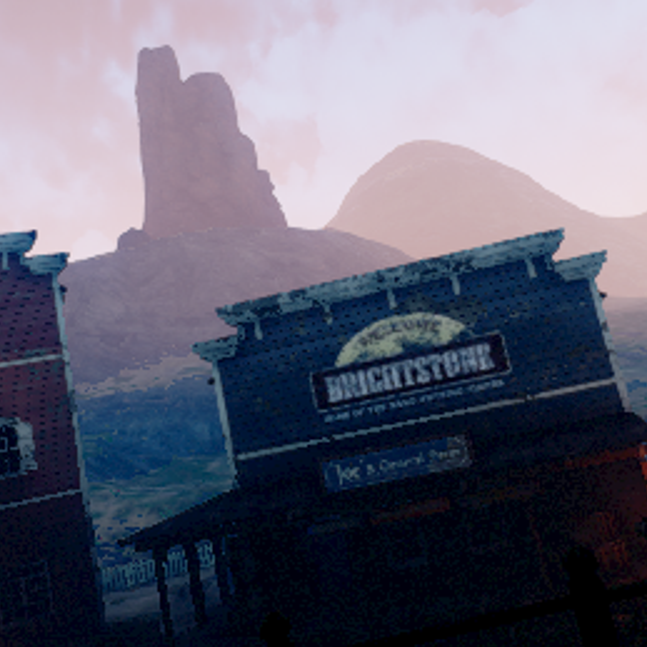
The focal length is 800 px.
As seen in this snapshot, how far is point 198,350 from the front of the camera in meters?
21.2

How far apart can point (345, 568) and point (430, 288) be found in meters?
9.90

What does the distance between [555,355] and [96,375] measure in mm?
58828

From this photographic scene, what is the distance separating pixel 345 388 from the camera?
68.2ft

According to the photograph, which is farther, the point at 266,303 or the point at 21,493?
the point at 21,493

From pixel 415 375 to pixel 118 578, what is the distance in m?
25.4

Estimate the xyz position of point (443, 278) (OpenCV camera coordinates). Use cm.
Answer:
(309, -123, 2059)

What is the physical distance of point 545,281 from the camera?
20159 millimetres

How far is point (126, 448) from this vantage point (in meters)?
58.6

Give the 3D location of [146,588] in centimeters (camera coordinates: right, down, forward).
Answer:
(-792, 1164, 3679)

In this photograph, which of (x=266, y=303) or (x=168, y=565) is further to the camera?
(x=168, y=565)

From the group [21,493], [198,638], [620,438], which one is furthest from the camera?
[21,493]

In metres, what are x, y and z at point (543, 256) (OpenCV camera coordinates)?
(5.57, -1.78, 20.21)

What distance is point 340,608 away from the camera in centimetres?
2030

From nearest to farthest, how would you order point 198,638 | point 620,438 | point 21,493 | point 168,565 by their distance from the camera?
point 620,438 → point 198,638 → point 21,493 → point 168,565

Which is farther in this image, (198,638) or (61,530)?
(61,530)

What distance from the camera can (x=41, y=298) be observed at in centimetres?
2443

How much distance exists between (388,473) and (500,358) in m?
4.26

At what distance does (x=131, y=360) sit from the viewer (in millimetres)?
76167

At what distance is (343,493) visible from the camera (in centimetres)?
1855

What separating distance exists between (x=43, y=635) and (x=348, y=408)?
35.5 ft

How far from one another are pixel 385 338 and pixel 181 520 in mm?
6722

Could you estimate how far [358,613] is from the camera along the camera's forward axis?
19388 mm
